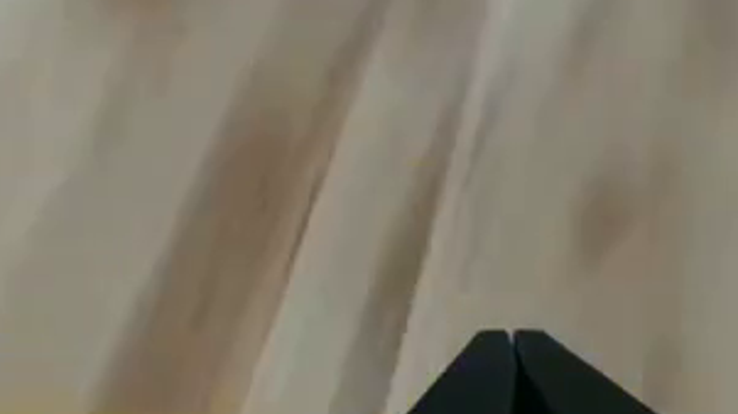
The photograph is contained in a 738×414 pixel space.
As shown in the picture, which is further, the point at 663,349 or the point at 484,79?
the point at 484,79

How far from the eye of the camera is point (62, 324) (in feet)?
0.858

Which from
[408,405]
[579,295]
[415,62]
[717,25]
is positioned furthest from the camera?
[717,25]

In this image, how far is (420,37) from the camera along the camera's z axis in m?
0.350

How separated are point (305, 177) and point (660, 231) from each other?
0.477 feet

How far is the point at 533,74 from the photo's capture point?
350 millimetres

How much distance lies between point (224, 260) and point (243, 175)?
36 mm

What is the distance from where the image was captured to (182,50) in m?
0.326

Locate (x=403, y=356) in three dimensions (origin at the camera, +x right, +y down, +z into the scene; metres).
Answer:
(0.012, 0.052, 0.273)

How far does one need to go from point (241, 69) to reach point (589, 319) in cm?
16.8

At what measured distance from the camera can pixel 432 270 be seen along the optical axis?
291mm

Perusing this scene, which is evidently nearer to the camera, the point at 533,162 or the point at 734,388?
the point at 734,388

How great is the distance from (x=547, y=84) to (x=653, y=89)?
0.052 meters

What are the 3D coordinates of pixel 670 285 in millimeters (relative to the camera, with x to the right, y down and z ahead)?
(120, 31, 304)

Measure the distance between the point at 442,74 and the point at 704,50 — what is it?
139mm

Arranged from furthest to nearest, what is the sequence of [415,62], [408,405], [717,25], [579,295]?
[717,25], [415,62], [579,295], [408,405]

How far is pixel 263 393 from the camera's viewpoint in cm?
25.9

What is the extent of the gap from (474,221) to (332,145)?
6.3 cm

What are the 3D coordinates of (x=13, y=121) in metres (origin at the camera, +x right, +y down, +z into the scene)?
(-0.126, -0.030, 0.298)

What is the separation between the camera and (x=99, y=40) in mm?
323

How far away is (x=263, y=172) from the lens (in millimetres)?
302

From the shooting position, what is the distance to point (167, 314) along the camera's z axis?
0.268 m
